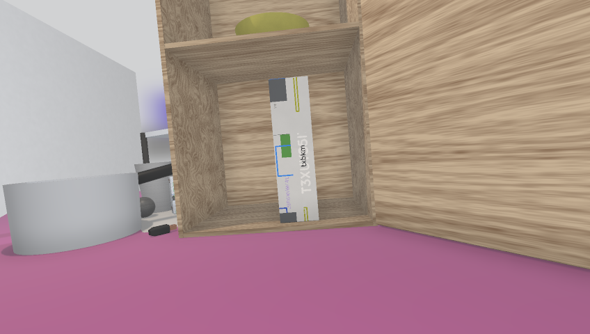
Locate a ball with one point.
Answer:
(147,207)

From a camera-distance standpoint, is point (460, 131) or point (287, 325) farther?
point (460, 131)

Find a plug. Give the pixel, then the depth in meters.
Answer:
(161, 229), 0.439 meters

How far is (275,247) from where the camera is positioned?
33.6 cm

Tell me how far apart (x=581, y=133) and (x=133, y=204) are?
0.54 meters

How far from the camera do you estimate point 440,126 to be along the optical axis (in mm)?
302

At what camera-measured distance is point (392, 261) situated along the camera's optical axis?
10.54 inches

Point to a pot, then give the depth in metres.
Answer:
(75, 211), 0.395 metres

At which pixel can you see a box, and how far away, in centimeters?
(293, 149), 41.7 centimeters

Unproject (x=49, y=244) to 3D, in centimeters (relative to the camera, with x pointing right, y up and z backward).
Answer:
(-32.7, -10.3, -38.6)

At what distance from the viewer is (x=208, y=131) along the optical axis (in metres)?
0.54

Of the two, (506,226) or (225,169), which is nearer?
(506,226)

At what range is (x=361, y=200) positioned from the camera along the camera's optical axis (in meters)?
0.48

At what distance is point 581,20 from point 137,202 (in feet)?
1.85

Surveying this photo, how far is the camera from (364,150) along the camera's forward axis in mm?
417

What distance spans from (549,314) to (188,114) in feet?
1.51

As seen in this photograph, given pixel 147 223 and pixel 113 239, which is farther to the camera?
pixel 147 223

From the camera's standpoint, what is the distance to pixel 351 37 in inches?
16.31

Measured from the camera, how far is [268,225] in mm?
413

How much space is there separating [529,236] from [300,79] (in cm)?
31.2

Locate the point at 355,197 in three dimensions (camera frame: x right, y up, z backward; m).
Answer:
(0.116, -0.059, -0.557)
